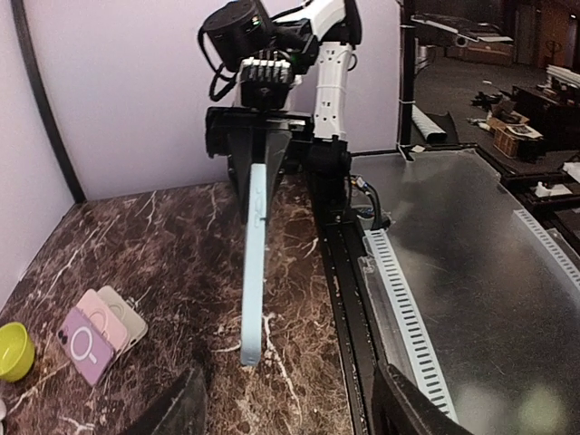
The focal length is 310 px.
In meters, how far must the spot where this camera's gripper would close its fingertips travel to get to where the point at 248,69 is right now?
0.188

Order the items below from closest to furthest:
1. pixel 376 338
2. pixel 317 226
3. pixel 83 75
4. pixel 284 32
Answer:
1. pixel 284 32
2. pixel 376 338
3. pixel 317 226
4. pixel 83 75

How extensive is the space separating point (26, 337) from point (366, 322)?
0.549m

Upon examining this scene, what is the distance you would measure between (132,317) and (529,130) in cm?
351.1

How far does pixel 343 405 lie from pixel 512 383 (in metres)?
0.232

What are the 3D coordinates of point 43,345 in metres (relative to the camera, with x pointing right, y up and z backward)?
(-0.426, -0.226, -0.409)

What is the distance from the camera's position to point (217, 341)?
420mm

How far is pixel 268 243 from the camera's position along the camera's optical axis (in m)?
0.583

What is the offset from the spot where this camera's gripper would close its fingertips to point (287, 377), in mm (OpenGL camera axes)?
(4, -150, -274)

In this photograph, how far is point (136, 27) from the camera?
61.0 centimetres

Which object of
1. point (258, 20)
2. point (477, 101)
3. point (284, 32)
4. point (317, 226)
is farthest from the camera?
point (477, 101)

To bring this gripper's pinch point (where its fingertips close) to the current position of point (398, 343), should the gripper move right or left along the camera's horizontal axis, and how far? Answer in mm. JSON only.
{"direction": "right", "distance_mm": 155}

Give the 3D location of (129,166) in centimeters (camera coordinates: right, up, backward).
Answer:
(-45.6, 15.6, -84.0)

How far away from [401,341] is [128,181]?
84.8cm

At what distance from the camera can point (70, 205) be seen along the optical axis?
83.5cm

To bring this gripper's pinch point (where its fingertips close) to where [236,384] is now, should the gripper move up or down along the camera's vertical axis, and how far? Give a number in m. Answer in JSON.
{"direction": "down", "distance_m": 0.161}

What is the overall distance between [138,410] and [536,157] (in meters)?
3.442

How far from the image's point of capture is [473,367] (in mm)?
328

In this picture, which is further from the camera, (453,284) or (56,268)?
(56,268)

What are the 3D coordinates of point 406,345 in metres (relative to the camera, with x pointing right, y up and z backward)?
(0.168, -0.172, -0.377)

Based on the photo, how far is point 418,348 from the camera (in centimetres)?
37.0

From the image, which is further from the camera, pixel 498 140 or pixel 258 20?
pixel 498 140

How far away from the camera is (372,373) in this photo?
0.352 meters

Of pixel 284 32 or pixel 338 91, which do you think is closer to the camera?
pixel 284 32

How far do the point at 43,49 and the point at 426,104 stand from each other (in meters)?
3.831

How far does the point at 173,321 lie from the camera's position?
45.4 cm

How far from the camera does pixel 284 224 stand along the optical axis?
2.048 ft
